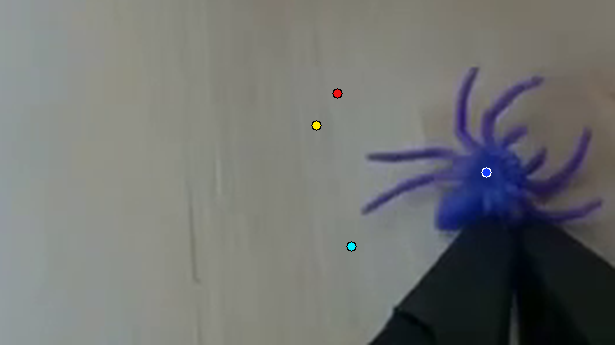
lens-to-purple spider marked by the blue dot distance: 4.3 inches
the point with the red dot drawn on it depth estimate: 4.9 inches
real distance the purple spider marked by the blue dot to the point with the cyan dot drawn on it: 0.9 inches
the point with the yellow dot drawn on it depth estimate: 4.9 inches
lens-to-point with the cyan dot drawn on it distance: 4.6 inches
